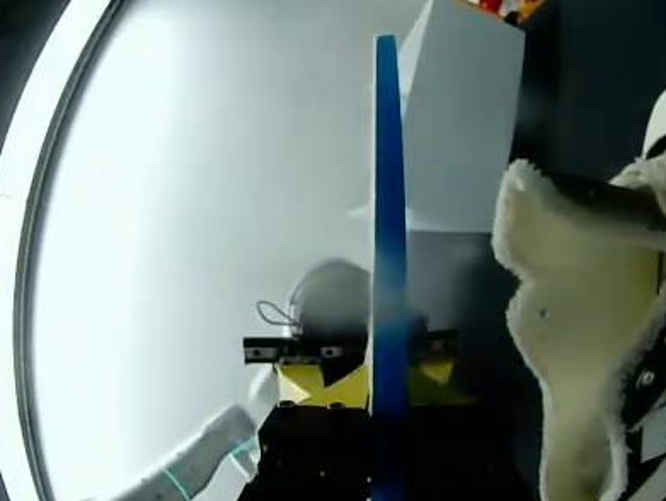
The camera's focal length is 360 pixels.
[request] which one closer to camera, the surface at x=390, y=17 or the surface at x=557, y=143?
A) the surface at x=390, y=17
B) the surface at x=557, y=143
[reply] B
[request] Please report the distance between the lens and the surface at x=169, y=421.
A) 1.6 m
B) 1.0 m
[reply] A
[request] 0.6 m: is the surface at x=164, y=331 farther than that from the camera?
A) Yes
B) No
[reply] A
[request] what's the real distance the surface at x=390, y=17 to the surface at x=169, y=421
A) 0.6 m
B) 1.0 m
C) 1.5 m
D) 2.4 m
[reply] D
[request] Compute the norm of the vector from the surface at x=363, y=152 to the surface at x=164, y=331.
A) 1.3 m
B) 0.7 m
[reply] A
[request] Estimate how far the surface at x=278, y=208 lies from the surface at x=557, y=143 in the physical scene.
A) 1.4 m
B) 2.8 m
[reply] A
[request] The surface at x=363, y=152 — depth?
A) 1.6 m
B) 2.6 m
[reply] A
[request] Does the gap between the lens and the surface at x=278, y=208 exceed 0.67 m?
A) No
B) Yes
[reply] B
